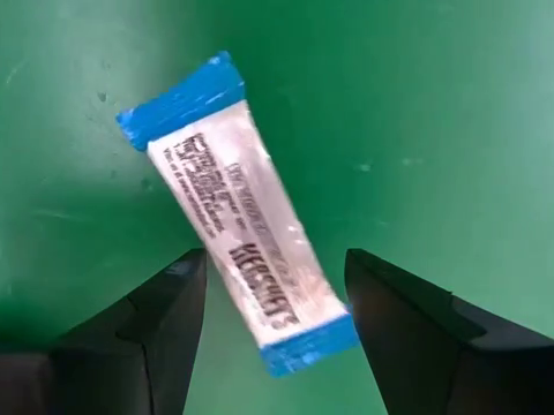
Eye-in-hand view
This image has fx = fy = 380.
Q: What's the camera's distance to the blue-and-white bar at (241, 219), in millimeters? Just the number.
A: 106
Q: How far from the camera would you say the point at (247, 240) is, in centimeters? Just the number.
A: 10.8
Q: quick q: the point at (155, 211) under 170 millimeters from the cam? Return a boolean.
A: True
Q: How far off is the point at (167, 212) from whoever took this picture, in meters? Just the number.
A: 0.115
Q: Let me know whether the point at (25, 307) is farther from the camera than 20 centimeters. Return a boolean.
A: False
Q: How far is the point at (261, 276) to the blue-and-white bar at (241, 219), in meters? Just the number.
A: 0.019
